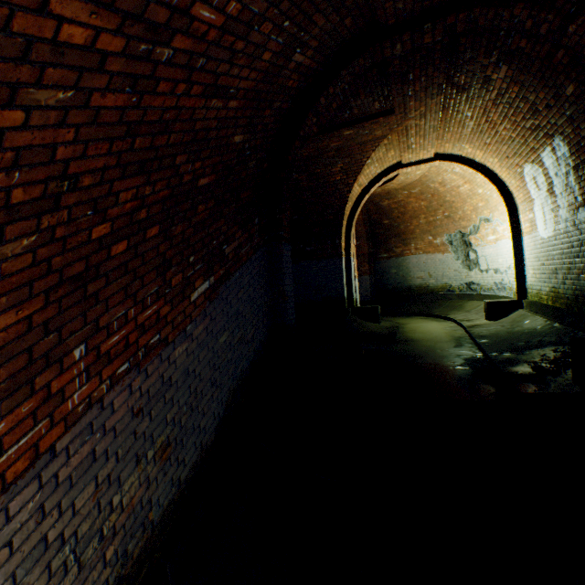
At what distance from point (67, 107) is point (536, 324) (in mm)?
7672

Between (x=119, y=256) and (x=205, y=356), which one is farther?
(x=205, y=356)

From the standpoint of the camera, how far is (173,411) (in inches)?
104

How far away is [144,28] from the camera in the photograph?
56.6 inches

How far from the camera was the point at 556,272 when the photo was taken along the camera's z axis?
5723mm

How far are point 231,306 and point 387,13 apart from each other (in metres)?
3.58

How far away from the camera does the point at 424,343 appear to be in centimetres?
672

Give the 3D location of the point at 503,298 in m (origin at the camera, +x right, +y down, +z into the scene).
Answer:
(6.20, 0.17, 8.60)

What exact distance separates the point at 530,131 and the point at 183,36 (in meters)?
6.18

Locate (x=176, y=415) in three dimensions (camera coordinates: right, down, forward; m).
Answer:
(-1.06, 1.12, 2.67)

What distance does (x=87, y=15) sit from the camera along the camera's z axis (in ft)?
3.91

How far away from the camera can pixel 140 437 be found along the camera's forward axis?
2.32 metres

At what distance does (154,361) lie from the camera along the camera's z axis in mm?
2477

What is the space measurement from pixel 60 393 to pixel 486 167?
9475mm

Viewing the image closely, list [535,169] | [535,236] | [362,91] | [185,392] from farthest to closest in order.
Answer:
[535,236] → [535,169] → [362,91] → [185,392]

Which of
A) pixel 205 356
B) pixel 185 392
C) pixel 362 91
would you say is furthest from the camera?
pixel 362 91

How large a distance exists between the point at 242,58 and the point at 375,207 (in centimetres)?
1078

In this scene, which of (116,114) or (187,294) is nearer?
(116,114)

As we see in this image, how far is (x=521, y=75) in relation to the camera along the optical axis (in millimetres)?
4309

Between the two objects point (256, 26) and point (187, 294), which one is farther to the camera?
point (187, 294)

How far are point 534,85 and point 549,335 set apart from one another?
4.01 m

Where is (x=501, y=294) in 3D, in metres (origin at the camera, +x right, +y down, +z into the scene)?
(6.42, 0.07, 8.98)

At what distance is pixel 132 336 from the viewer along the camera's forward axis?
227cm
